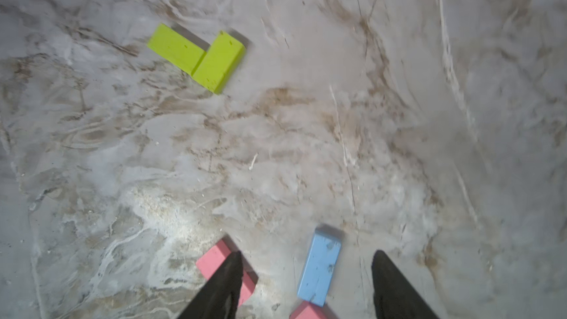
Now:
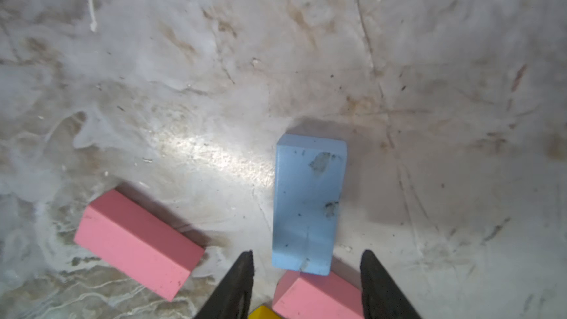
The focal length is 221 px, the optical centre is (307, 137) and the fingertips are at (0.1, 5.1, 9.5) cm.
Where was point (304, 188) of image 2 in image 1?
[321, 255]
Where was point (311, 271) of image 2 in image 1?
[315, 302]
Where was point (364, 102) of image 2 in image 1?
[349, 223]
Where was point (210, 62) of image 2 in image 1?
[293, 193]
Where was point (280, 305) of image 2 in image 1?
out of view
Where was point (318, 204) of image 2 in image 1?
[326, 264]
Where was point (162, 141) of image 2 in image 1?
[258, 220]
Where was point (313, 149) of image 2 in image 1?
[329, 238]
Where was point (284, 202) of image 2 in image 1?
[311, 260]
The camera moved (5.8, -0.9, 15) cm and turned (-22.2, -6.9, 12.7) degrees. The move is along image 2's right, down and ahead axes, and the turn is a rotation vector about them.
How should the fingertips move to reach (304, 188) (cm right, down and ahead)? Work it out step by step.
In image 1: (321, 255)
Lens distortion: small
With the camera's turn undone = (321, 255) rotated by (22.2, 6.9, -12.7) degrees = (360, 154)
Shift in x = 360 - 304 = 56 px
Pixels from centre = 360 - 307 = 53 px
Depth = (focal length * move right - pixels from centre * move ahead) / shift = (221 * 5.8 - 53 * 15) / 56 = (1281.8 - 795) / 56 = 486.8 / 56 = 8.7 cm
Right of the camera ≈ -0.1 cm
Down from the camera ≈ 1.8 cm
From the fingertips = (right, down, depth) - fingertips = (-0.1, 1.8, 8.7) - (0.1, 5.1, 9.5) = (-0.2, -3.3, -0.8) cm
Between the fingers? no
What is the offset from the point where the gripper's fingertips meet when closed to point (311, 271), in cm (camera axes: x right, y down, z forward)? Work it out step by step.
In image 1: (315, 302)
Lens distortion: small, but non-square pixels can throw off triangulation
Depth by eye ≈ 10.7 cm
Right of the camera ≈ 0.2 cm
Down from the camera ≈ 6.1 cm
From the fingertips = (right, down, depth) - fingertips = (0.2, 6.1, 10.7) - (0.1, 5.1, 9.5) = (0.1, 1.0, 1.2) cm
Between the fingers? maybe
